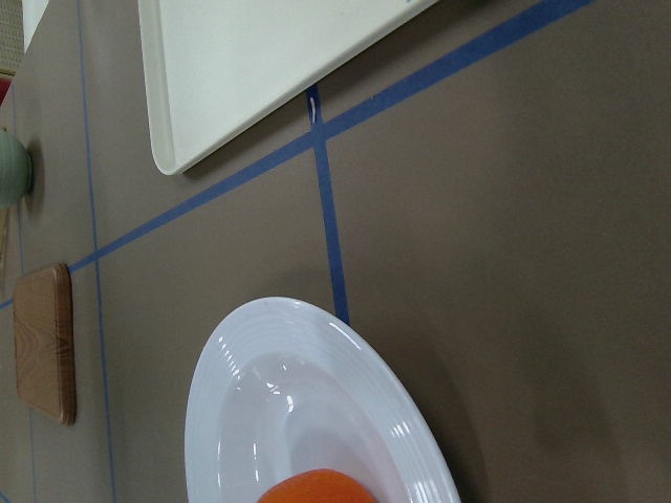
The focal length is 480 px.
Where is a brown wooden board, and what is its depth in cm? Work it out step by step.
Pixel: (43, 293)
Edge pixels: (40, 270), (47, 413)
Span in pixels = sqrt((47 - 40)**2 + (413 - 270)**2) = 143 px
True span ~ 20.5 cm
Distance from the camera = focal length * true span / span in pixels = 480 * 20.5 / 143 = 68.8 cm
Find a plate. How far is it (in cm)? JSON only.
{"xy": [291, 395], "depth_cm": 27.8}
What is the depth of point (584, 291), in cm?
17.5
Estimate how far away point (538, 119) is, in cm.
18.7
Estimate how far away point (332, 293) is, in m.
0.273
